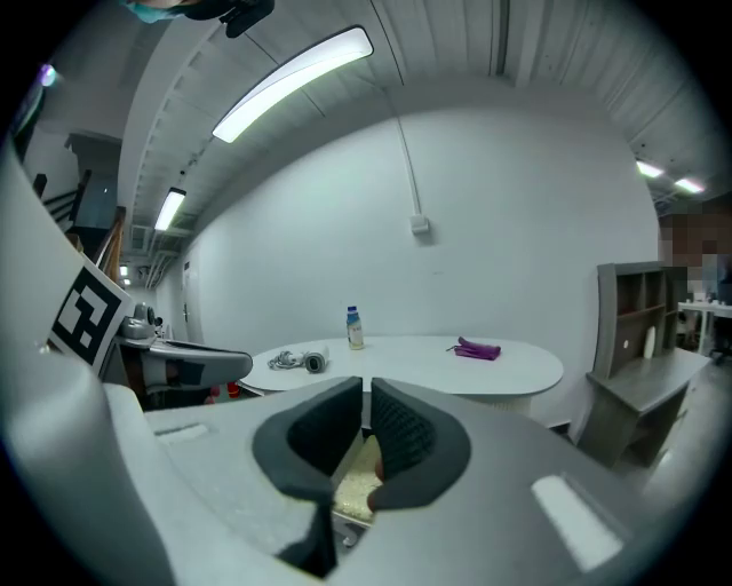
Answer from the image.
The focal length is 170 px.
What margin of depth does the spot at (254, 221) have over the spot at (334, 331)? Measure in mm.
=> How much farther the spot at (254, 221) is than the spot at (334, 331) from the camera: 321 mm.
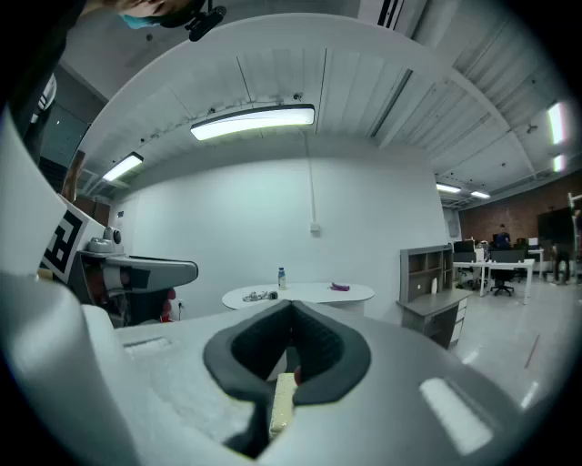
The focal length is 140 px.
What margin of depth does the spot at (382, 301) have over the spot at (210, 131)? Measure in mm.
=> How much farther the spot at (382, 301) is than the spot at (210, 131) from the camera: 291 mm.
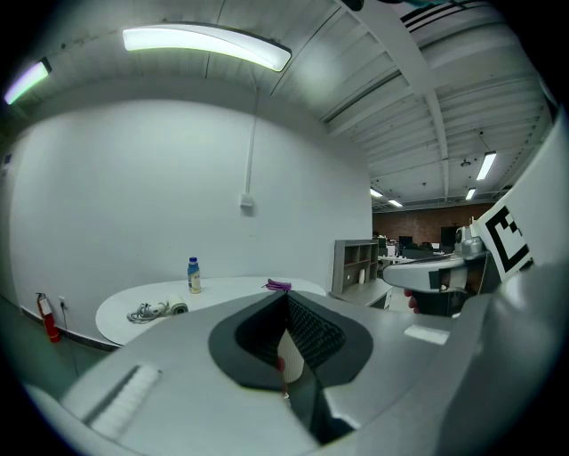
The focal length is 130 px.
What margin of depth does the spot at (400, 255) have over the spot at (193, 307)? Measure in mm.
=> How much farther the spot at (400, 255) is than the spot at (193, 307) from the camera: 2781 mm.
